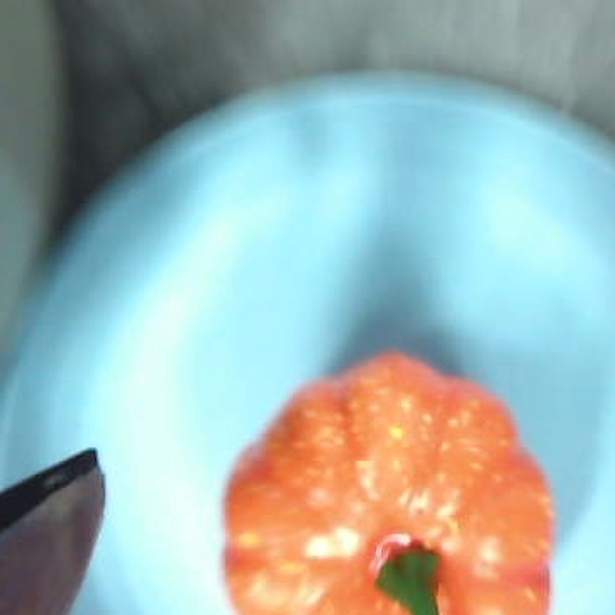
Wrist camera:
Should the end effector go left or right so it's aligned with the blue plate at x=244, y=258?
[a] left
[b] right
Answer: [a]
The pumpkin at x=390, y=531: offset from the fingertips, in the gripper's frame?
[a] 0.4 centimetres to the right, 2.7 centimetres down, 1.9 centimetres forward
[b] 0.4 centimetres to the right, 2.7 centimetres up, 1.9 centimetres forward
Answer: [a]
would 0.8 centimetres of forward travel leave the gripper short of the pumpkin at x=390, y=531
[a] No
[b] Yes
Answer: [b]
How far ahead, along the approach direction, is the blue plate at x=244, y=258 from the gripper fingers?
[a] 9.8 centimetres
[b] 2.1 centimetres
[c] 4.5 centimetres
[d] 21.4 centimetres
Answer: [a]
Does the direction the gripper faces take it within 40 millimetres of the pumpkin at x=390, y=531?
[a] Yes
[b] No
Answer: [a]
